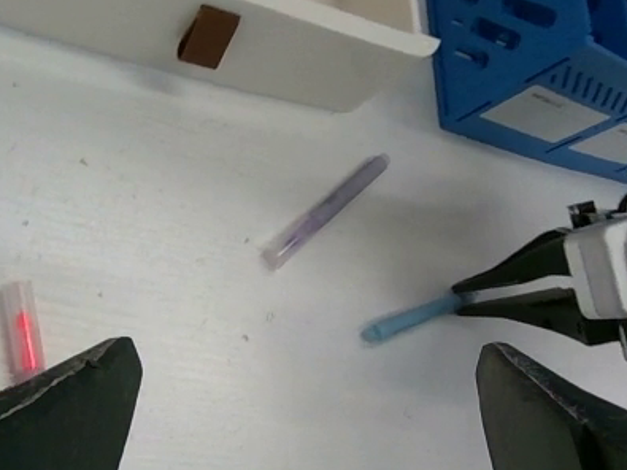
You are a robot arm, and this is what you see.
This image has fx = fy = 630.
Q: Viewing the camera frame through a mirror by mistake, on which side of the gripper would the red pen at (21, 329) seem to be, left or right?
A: right
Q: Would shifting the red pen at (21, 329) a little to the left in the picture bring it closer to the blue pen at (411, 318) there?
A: no
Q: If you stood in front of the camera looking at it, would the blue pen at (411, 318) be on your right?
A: no
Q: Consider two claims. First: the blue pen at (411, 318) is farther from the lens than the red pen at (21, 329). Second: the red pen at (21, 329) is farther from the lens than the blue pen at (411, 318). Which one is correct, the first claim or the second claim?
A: the first claim
